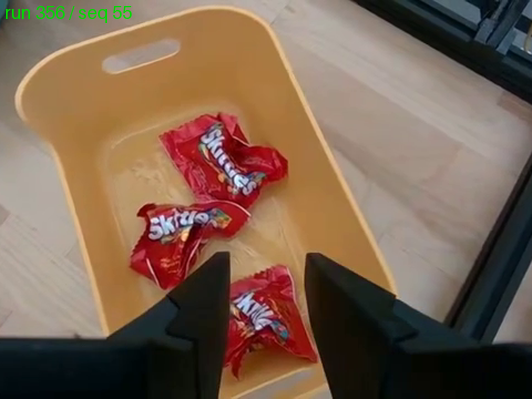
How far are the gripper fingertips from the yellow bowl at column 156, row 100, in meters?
0.178 metres
